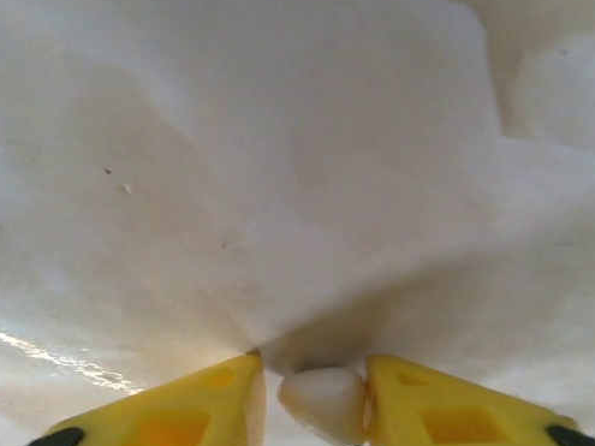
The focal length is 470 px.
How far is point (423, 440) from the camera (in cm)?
6.1
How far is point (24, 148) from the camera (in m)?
0.054
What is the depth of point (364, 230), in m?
0.068
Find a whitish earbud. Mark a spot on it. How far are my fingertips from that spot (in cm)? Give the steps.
Where the fingertips would meet: at (317, 377), depth: about 9.3 cm
Whitish earbud: at (326, 398), depth: about 8.4 cm
Forward = object depth - fingertip depth = 8.4 - 9.3 = -0.9 cm
Right of the fingertips: about 0.2 cm
Down from the fingertips: about 0.0 cm
Total distance = sqrt(forward^2 + right^2 + down^2) = sqrt((-0.9)^2 + 0.2^2 + 0.0^2) = 0.9 cm
